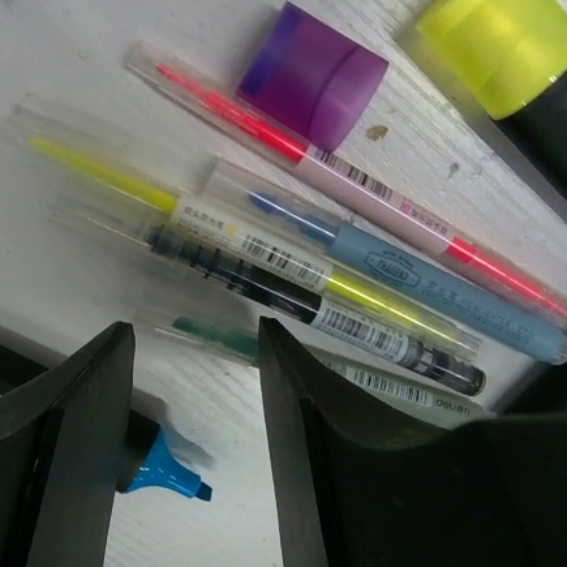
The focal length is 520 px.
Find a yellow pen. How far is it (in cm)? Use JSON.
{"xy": [198, 218], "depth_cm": 14.9}
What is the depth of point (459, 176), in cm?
14.6
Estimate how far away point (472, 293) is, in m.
0.15
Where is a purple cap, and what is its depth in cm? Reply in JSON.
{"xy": [310, 77], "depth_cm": 12.7}
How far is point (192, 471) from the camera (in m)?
0.18
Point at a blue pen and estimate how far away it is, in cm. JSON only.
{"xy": [299, 220], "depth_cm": 14.7}
